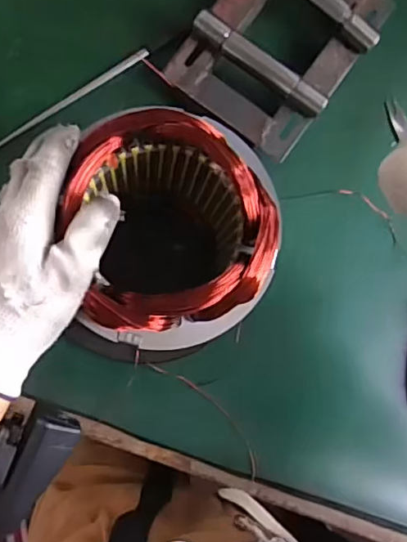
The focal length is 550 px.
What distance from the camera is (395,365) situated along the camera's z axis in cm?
52.6

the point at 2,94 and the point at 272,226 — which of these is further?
the point at 2,94

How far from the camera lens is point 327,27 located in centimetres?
51.0

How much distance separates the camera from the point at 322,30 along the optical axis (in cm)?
51.3

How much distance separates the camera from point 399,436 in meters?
0.514

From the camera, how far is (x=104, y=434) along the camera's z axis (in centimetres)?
49.5

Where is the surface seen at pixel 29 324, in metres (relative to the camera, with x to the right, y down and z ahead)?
(-0.090, 0.028, 0.283)

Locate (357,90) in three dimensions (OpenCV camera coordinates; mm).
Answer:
(150, -175, 537)

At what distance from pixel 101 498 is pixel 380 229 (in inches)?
14.84

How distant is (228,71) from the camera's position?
1.695 ft

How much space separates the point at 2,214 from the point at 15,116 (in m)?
0.262

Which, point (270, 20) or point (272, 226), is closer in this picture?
point (272, 226)

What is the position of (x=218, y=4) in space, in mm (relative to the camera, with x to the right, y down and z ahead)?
(14, -245, 509)

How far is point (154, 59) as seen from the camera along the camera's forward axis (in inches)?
19.90

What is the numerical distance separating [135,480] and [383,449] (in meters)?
0.245

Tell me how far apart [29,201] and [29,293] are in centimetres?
5.4

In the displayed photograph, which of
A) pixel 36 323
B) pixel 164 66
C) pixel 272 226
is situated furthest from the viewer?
pixel 164 66

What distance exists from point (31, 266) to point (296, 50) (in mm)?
360

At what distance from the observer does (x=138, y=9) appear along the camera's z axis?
54.7cm

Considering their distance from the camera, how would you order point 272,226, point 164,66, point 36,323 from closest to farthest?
point 36,323 → point 272,226 → point 164,66

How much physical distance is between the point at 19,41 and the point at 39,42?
1.9 centimetres

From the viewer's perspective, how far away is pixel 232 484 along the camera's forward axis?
48.7cm
